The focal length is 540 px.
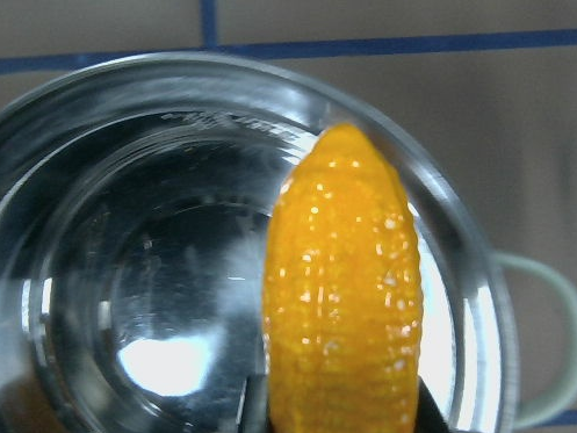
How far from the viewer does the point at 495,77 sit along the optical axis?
317mm

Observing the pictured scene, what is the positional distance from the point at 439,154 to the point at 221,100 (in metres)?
0.165

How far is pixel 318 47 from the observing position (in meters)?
0.317

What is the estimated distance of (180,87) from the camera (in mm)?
194

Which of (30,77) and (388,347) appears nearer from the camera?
(388,347)

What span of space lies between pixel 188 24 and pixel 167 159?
0.115 m

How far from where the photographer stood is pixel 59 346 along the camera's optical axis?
0.248m

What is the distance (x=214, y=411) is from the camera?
0.877 ft

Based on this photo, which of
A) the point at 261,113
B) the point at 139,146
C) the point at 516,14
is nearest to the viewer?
the point at 261,113

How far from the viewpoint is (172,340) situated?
10.58 inches

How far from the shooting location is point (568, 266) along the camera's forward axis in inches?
12.70

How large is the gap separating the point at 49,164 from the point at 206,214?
76 mm

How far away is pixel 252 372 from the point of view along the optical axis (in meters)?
0.267

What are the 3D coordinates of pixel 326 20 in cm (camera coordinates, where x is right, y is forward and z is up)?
(2.3, 31.6, 11.6)

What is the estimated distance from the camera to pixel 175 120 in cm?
21.7

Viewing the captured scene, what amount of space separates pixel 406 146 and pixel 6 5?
267 mm

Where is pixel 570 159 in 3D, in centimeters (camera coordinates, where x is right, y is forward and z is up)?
(17.0, 31.9, 3.4)

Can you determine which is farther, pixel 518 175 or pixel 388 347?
pixel 518 175

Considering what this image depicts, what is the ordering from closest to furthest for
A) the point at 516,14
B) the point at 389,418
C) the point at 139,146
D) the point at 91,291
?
the point at 389,418 < the point at 139,146 < the point at 91,291 < the point at 516,14

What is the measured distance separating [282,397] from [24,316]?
16.0 cm

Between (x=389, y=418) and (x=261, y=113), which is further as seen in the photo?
(x=261, y=113)

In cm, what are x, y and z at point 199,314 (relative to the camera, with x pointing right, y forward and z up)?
(-4.4, 26.9, -4.9)

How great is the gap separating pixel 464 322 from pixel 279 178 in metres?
0.103
